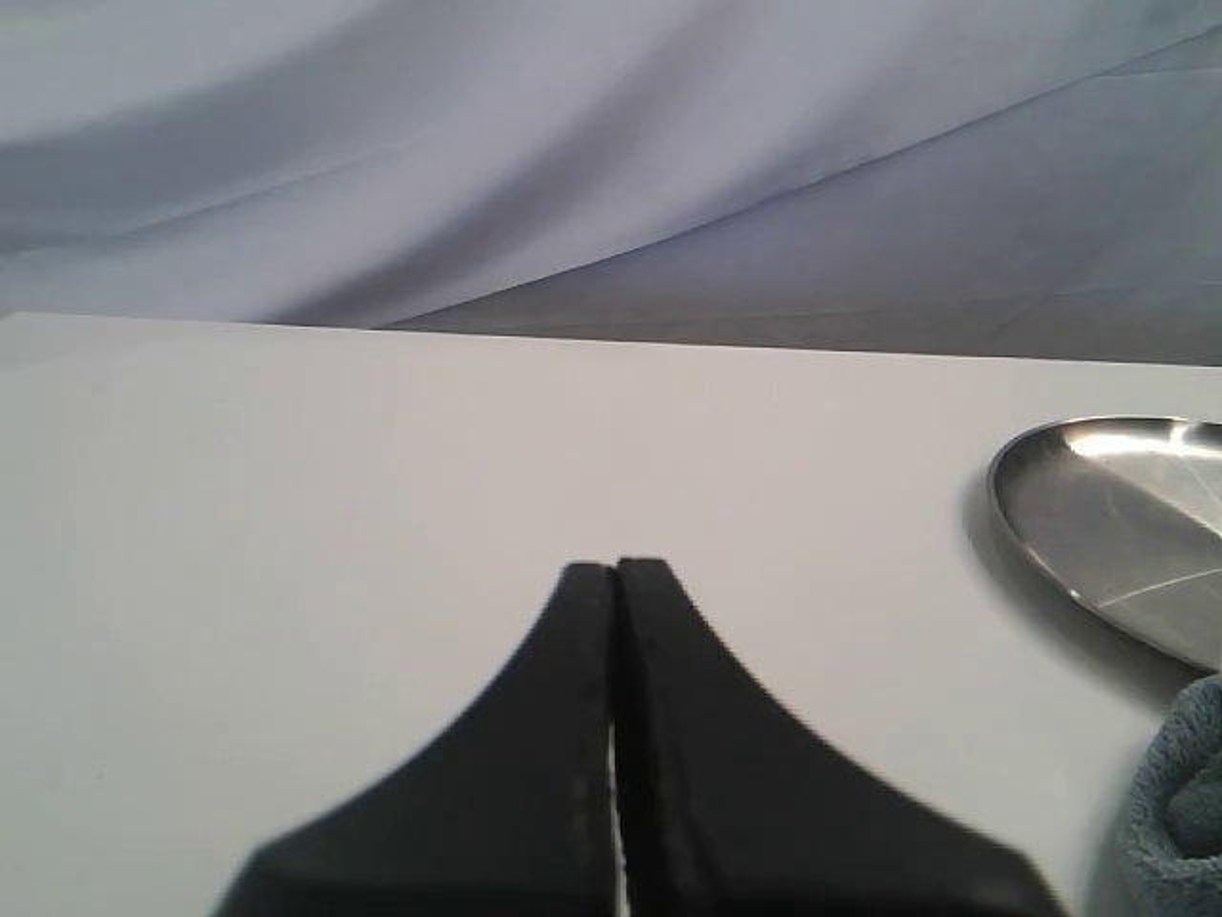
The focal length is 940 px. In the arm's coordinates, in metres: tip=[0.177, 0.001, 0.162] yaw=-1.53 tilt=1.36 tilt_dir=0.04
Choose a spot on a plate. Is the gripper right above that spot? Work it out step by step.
Plate: at (1119, 526)
Where the gripper would land: below the picture
Gap right in the picture ≈ 0.263 m
Gap up in the picture ≈ 0.292 m
Picture right, in the arm's axes = (cos(yaw), sin(yaw)) = (cos(-1.53), sin(-1.53)) = (0.041, -0.999)
Picture up, in the arm's axes = (-sin(yaw), cos(yaw)) = (0.999, 0.041)
Move = gap right × picture right + gap up × picture up = 0.263 × (0.041, -0.999) + 0.292 × (0.999, 0.041) = (0.302, -0.251) m
Target = tip + move = (0.177, 0.001) + (0.302, -0.251) = (0.479, -0.250) m
Length of the move = √(0.302² + (-0.251)²) = 0.393 m
Lined up (within 0.02 m)? 0.393 ≥ 0.02, so no
